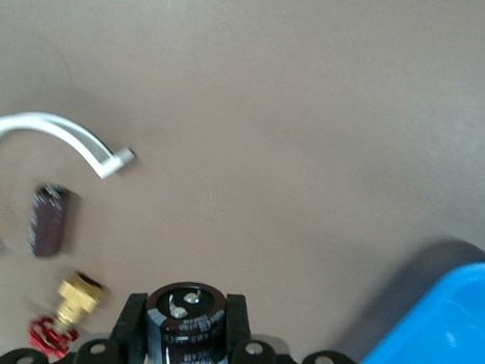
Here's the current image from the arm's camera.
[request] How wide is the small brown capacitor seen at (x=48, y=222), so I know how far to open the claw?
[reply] 3.1 cm
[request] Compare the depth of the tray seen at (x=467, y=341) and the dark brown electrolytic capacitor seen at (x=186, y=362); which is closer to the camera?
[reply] the dark brown electrolytic capacitor
